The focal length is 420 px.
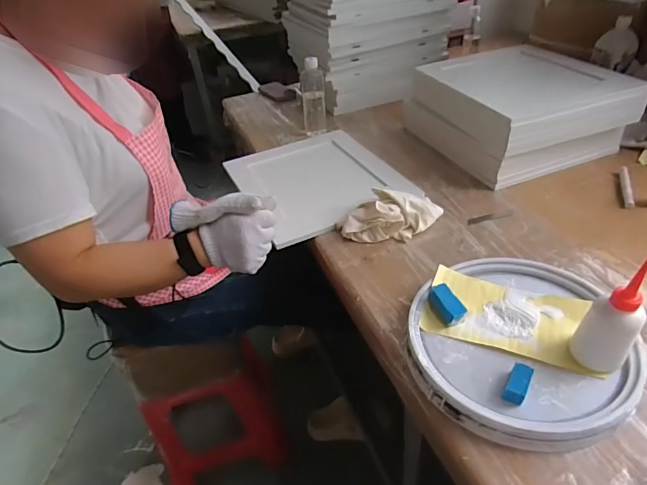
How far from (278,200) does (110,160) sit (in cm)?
33.9

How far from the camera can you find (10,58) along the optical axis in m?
0.55

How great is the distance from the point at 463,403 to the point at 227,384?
70.9 cm

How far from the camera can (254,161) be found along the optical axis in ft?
3.54

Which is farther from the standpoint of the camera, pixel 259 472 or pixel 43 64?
pixel 259 472

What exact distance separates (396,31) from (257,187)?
633 millimetres

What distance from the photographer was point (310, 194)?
91.0cm

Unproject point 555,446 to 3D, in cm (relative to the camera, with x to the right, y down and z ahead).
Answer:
(25.9, 22.7, 44.2)

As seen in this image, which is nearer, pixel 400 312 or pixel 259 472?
pixel 400 312

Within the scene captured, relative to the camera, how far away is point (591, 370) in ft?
1.67

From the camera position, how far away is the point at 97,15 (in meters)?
0.58

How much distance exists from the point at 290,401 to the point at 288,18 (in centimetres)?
120.1

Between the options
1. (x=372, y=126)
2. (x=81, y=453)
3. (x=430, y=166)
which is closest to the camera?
(x=430, y=166)

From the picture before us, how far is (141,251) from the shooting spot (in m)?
0.62

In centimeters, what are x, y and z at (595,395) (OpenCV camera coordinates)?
(32.7, 18.4, 48.0)

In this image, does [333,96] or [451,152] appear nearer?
[451,152]

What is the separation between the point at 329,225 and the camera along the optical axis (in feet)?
2.73

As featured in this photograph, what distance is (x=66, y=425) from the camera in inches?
55.75

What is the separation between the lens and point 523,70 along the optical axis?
1.00 m

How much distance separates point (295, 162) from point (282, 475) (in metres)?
0.93

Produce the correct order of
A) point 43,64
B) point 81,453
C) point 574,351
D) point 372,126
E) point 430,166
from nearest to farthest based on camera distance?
point 574,351
point 43,64
point 430,166
point 372,126
point 81,453

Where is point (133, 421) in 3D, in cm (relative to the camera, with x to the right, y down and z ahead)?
(-62.5, 59.3, 134.9)

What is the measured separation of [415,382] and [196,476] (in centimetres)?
99.9
